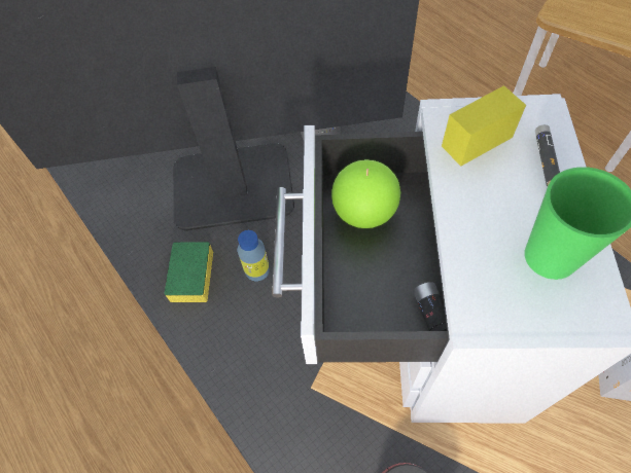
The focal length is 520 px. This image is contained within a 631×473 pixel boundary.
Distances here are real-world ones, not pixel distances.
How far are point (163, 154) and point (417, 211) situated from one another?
57.5 centimetres

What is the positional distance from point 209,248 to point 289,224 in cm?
14.8

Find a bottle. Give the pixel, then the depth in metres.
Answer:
[252, 256], 0.803 metres

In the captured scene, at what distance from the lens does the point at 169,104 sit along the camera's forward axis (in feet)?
2.56

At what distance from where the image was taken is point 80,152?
0.84 m

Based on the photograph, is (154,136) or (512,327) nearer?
(512,327)

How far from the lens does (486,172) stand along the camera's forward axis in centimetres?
56.5

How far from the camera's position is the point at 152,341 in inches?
62.38

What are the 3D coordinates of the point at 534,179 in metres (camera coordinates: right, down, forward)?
(0.230, -0.060, 0.557)

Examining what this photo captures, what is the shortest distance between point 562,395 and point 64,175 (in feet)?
3.04

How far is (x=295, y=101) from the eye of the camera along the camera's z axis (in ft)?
2.66

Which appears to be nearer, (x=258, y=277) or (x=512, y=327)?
(x=512, y=327)

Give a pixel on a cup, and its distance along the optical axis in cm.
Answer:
[584, 211], 47.8 cm

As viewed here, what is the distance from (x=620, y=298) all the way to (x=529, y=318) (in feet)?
0.28

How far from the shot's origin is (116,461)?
55.34 inches

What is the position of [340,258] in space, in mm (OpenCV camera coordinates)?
(30, 27, 631)

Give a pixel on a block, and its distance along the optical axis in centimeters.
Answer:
(482,125), 53.3 centimeters

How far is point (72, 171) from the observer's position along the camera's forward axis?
101.1cm

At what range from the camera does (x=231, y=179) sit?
90.6cm
